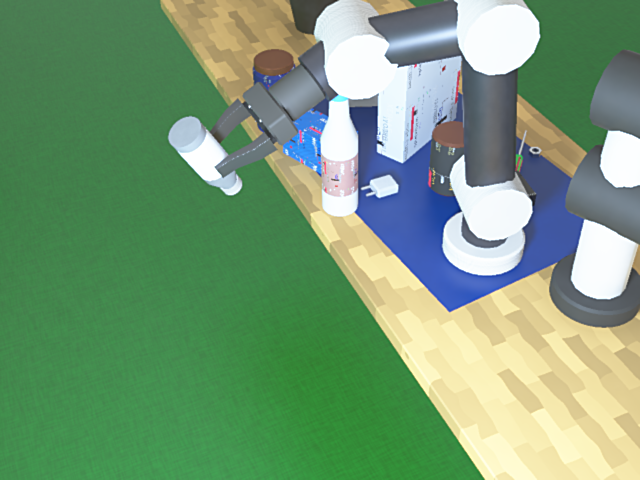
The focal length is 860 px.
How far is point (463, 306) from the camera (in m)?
1.282
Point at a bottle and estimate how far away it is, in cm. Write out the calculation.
Pixel: (339, 160)
Edges: (321, 155), (357, 155)
Size in pixels = 357 - 321 = 36 px
Actual size ≈ 5.7 cm
Distance = focal length · actual size / size in pixels = 860 · 5.7 / 36 = 136.2 cm
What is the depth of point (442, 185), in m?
1.457
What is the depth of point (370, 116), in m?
1.660
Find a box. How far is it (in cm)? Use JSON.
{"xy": [416, 106], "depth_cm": 149.7}
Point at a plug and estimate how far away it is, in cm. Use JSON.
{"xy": [382, 186], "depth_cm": 146.9}
